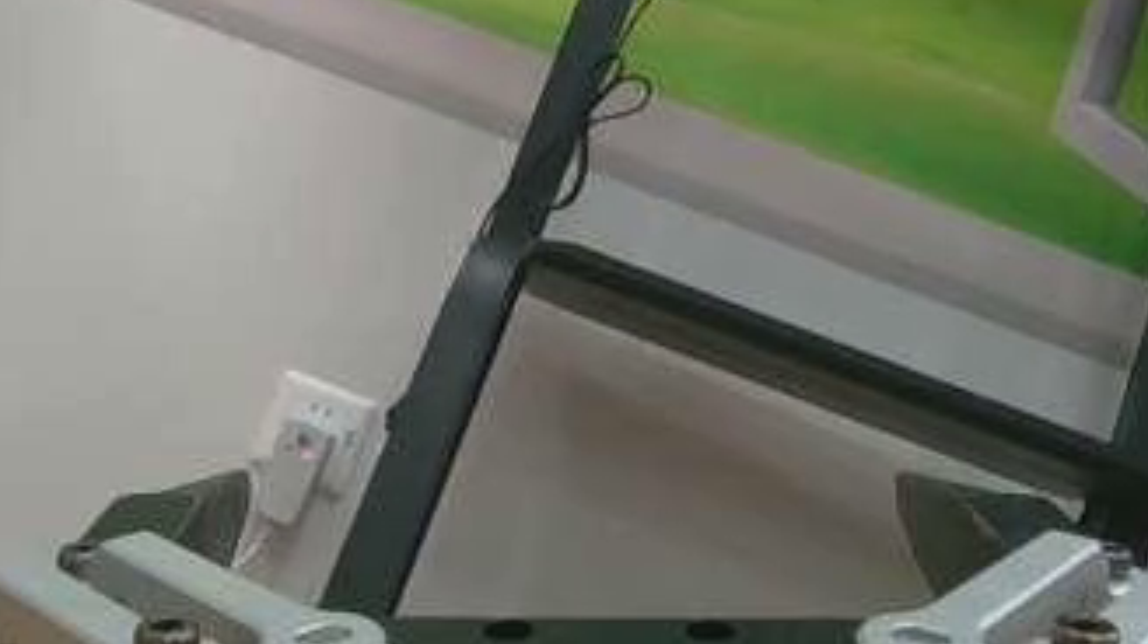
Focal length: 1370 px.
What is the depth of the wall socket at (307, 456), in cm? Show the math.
Real size ~ 12.2 cm
Edge pixels: (283, 522), (335, 385)
Size in pixels = sqrt((335 - 283)**2 + (522 - 385)**2) = 147 px
Distance from the camera = focal length * real size / size in pixels = 1370 * 12.2 / 147 = 113.7 cm
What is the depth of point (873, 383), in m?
0.891
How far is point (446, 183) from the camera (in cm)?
121.0
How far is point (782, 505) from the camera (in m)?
1.171
